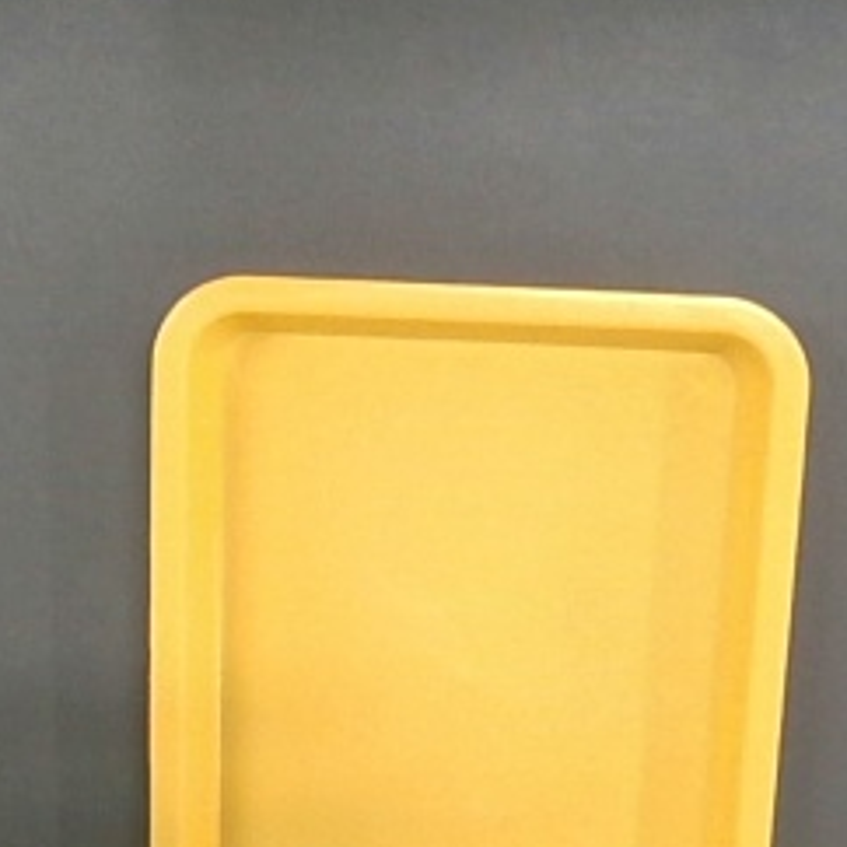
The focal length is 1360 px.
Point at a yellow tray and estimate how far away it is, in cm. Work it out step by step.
Location: (477, 526)
Opposite edges: (156, 656), (782, 683)
Apparent size = √((782 − 156)² + (683 − 656)²) = 627 px
Real size ≈ 26.2 cm
Depth = focal length × real size ÷ apparent size = 1360 × 26.2 ÷ 627 = 56.8 cm
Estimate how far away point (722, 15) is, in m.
0.547
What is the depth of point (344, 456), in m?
0.578
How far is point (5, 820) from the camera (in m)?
0.610
